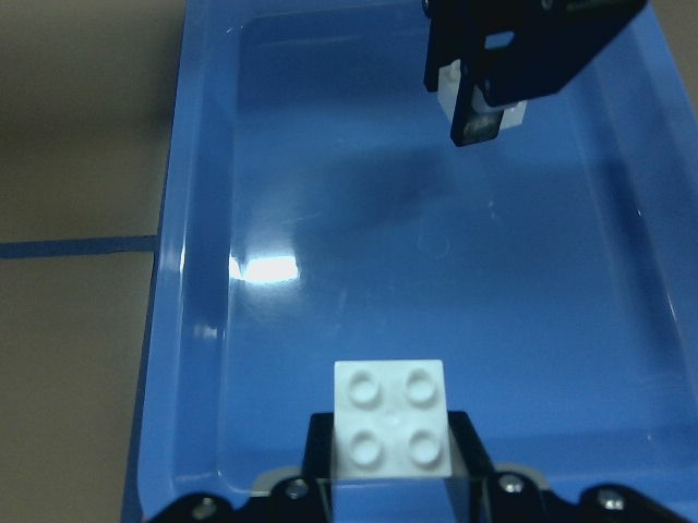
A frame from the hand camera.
If I'm looking through this camera, how far away is the surface at [349, 439]?
=> 5.4 inches
What is the distance between the camera and the surface at [248, 184]?
=> 11.3 inches
I want to know how far the surface at [630, 375] is from the camera.
=> 9.2 inches
how much farther is the surface at [450, 16] compared to the surface at [353, 463]
=> 3.5 inches
Estimate how far from the lens the surface at [336, 475] is.
=> 5.3 inches
From the surface at [630, 375], how far is the surface at [281, 336]?
=> 6.5 inches
How far apart, point to point, are the surface at [336, 475] and the surface at [353, 463]?
=> 0.2 inches
How far do you reckon the surface at [248, 184] is from the surface at [450, 16]?
=> 5.4 inches
